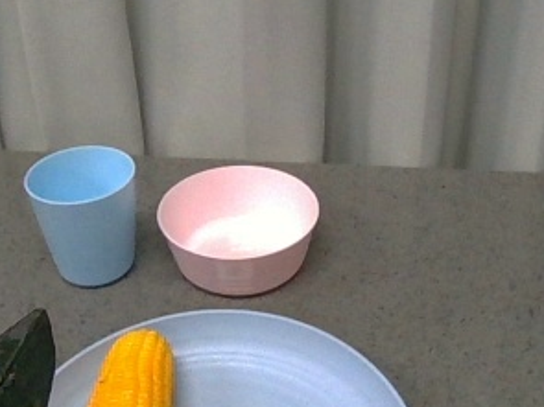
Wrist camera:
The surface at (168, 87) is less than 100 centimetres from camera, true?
yes
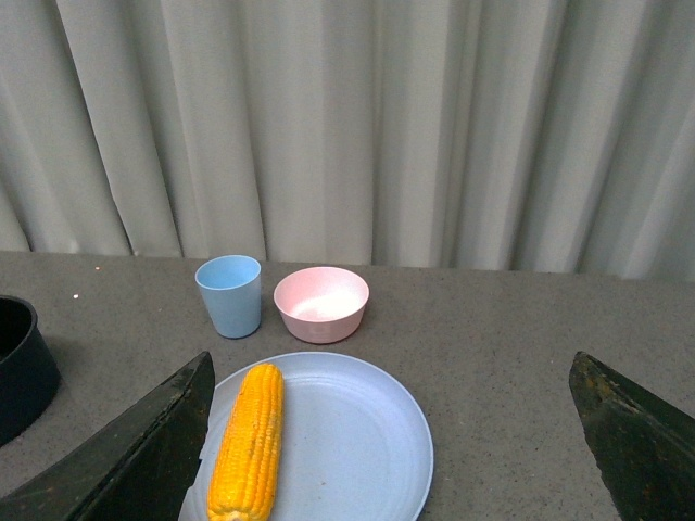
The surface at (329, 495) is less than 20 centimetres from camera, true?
no
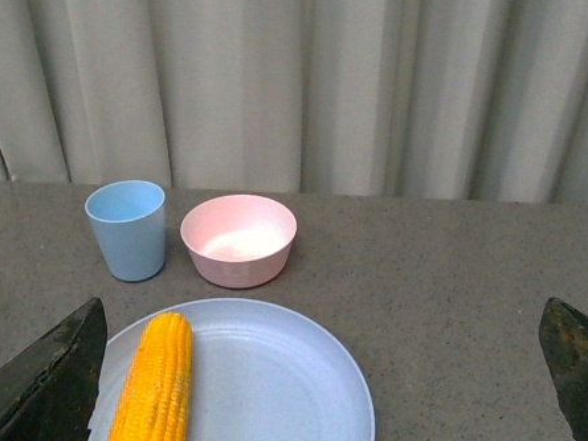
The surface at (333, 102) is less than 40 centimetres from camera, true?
no
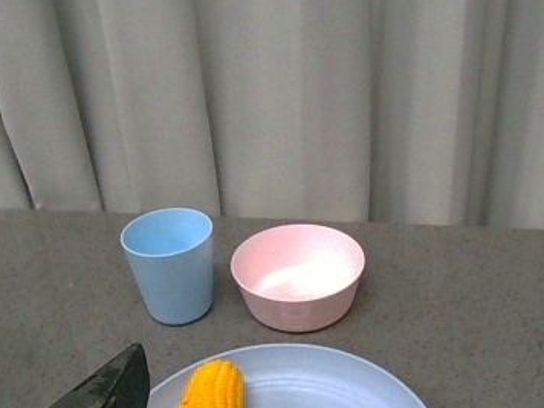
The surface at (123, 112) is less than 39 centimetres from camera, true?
no
